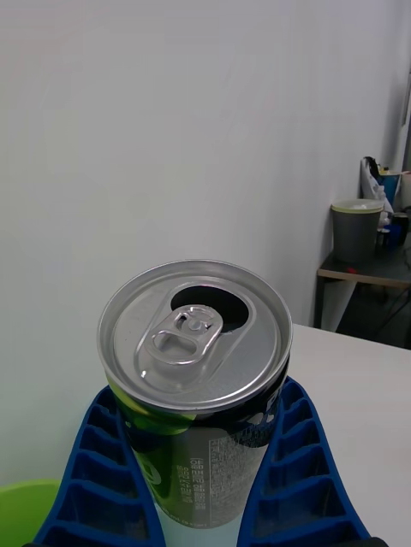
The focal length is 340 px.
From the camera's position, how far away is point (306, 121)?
0.977 m

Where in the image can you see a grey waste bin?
(355, 229)

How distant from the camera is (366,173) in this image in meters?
1.975

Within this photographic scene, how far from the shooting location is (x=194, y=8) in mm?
487

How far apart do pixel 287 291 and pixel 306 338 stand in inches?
13.28

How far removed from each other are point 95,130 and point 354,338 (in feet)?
2.199

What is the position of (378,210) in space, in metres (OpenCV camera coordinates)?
(0.705, -0.262, 1.360)

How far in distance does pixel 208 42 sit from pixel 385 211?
4.699 feet

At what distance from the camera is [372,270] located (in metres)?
1.369

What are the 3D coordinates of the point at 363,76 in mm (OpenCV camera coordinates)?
(729, -913, 1529)

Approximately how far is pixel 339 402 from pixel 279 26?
0.785m

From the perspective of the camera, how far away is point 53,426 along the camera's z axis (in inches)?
15.77

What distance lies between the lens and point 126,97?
40.8cm

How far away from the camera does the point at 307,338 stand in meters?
0.766

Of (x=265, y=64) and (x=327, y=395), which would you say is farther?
(x=265, y=64)

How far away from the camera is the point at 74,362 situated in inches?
16.26

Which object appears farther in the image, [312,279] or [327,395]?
[312,279]

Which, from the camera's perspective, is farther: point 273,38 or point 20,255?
point 273,38
